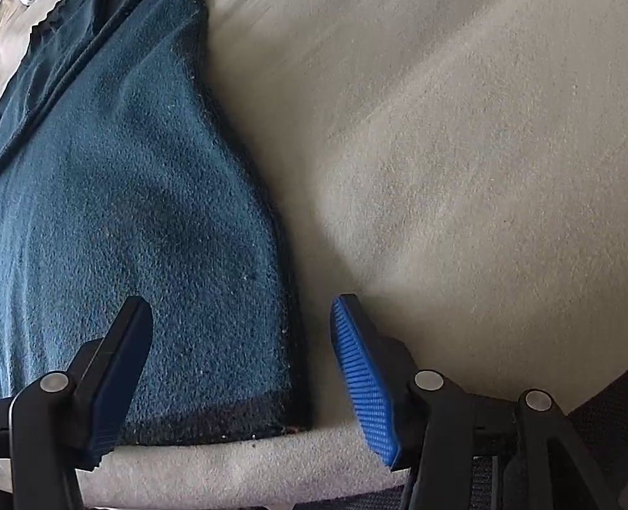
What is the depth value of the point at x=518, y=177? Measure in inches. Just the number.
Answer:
4.4
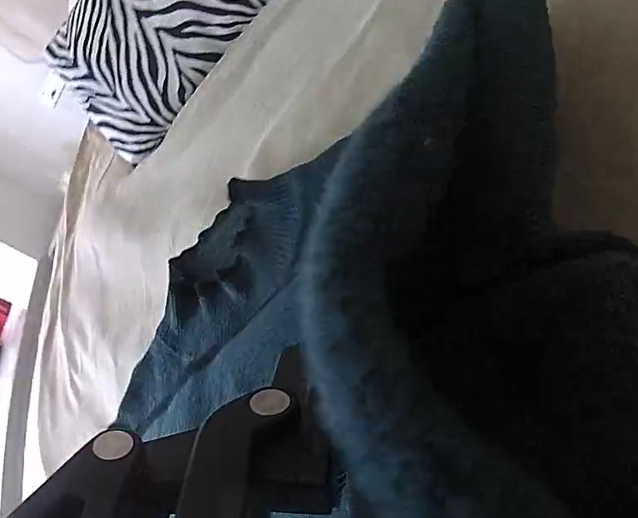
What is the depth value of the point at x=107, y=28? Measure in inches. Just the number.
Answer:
23.8
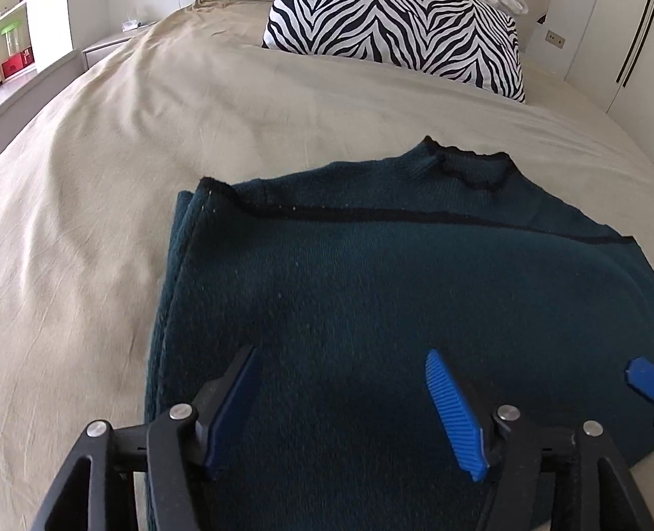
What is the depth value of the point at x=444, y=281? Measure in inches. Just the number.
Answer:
7.6
